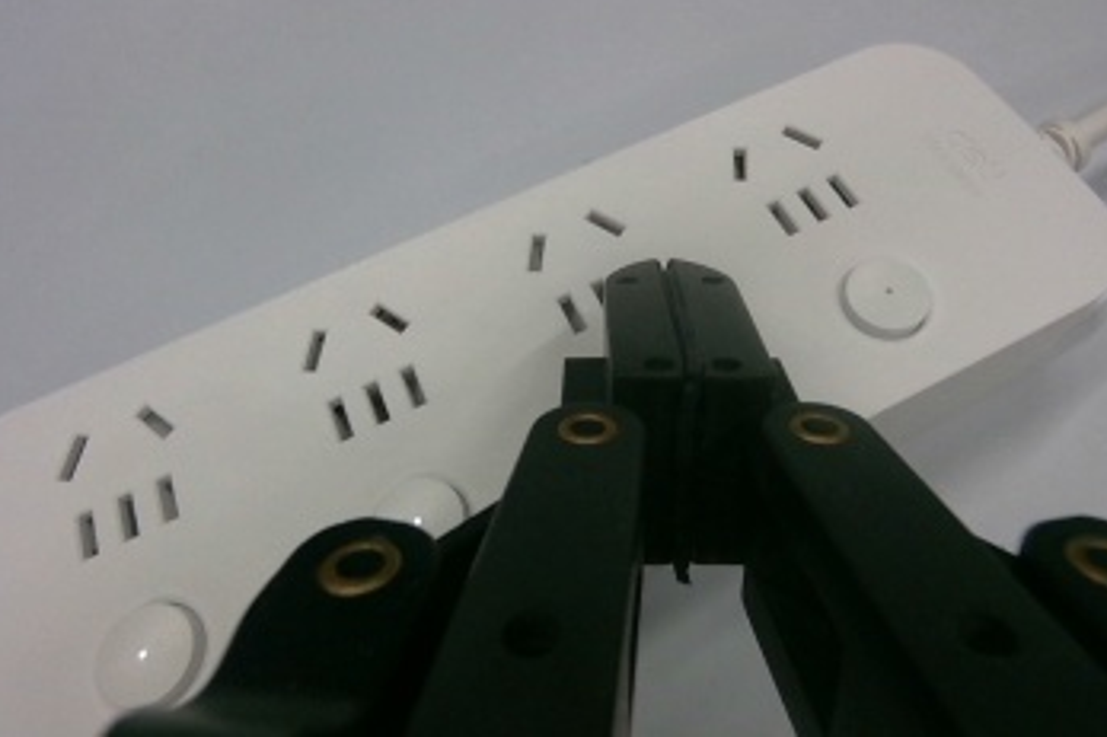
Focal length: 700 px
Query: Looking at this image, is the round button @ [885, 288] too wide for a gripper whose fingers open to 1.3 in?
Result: no
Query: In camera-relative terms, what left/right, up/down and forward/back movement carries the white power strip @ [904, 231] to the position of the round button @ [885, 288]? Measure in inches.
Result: left: 0.2; down: 0.4; back: 0.2
